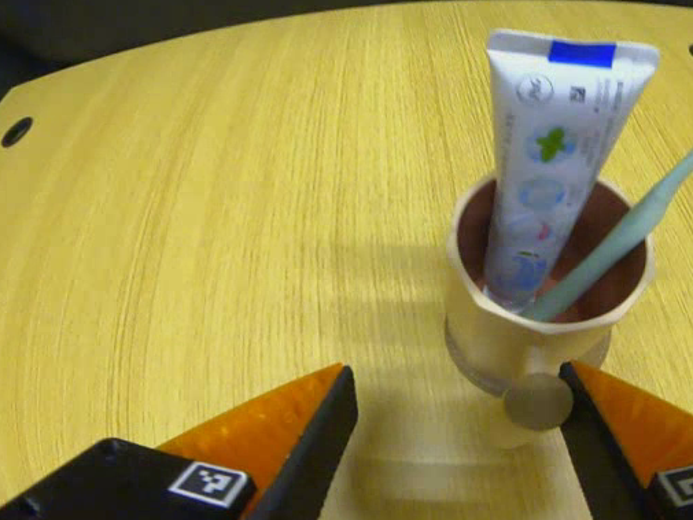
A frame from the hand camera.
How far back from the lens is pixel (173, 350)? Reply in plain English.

Looking through the camera, pixel (173, 350) is about 9.6 inches away.

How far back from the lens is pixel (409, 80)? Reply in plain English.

Looking through the camera, pixel (409, 80) is about 12.5 inches away.

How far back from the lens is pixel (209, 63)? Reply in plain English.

Looking through the camera, pixel (209, 63) is about 15.2 inches away.

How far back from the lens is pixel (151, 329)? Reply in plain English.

Looking through the camera, pixel (151, 329) is about 10.0 inches away.

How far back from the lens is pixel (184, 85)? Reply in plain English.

Looking through the camera, pixel (184, 85) is about 14.8 inches away.

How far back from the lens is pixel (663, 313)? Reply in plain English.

Looking through the camera, pixel (663, 313) is about 7.6 inches away.

